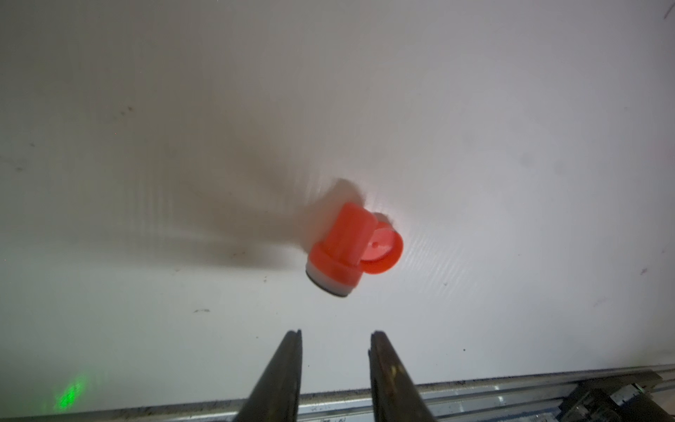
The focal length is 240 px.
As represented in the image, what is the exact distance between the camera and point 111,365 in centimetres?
12.1

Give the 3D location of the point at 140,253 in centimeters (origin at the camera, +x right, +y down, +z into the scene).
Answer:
(-8.4, 1.7, 10.0)

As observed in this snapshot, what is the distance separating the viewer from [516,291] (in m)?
0.179

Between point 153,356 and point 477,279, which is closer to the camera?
point 153,356

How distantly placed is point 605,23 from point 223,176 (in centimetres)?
17.9

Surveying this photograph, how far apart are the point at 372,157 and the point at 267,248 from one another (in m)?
0.064

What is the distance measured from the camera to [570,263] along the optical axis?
180 mm

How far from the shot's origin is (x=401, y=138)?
10.5cm

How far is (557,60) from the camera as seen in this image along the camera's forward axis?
0.352 feet

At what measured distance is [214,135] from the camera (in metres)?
0.088

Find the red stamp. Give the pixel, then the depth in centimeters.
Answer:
(338, 248), 10.4 centimeters

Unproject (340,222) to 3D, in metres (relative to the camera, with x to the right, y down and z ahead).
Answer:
(0.002, 0.005, 0.108)

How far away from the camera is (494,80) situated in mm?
104

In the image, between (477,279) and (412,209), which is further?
(477,279)

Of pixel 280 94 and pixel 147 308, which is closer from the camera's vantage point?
pixel 280 94

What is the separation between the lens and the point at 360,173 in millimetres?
108

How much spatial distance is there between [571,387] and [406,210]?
1.277 ft

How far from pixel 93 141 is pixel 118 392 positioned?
131 mm
